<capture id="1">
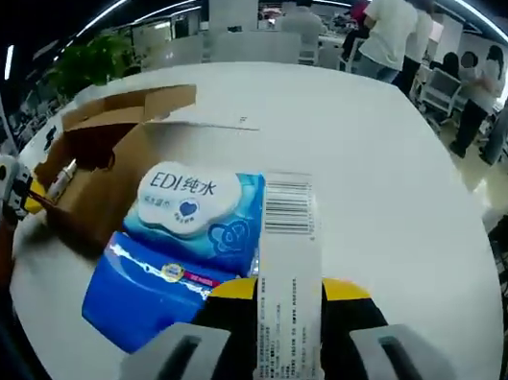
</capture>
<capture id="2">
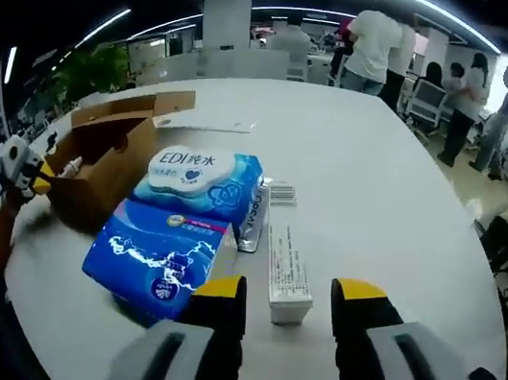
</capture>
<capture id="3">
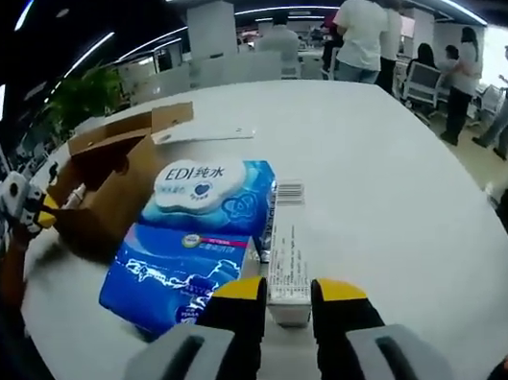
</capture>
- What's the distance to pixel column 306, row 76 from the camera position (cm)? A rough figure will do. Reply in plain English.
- Looks like 269 cm.
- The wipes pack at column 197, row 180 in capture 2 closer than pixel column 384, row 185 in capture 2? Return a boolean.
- true
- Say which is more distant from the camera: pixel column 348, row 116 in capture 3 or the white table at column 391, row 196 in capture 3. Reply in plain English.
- Pixel column 348, row 116 in capture 3 is the more distant one.
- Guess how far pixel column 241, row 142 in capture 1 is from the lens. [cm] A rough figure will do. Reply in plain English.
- Close to 35 cm.
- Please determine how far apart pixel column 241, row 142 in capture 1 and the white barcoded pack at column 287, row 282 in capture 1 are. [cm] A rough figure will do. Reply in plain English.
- Around 30 cm, point to point.
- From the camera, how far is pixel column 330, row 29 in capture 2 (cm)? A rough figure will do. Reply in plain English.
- Close to 330 cm.
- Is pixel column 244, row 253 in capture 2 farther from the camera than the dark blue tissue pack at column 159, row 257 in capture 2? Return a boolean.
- true
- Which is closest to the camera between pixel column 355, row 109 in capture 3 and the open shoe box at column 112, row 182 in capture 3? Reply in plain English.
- The open shoe box at column 112, row 182 in capture 3.
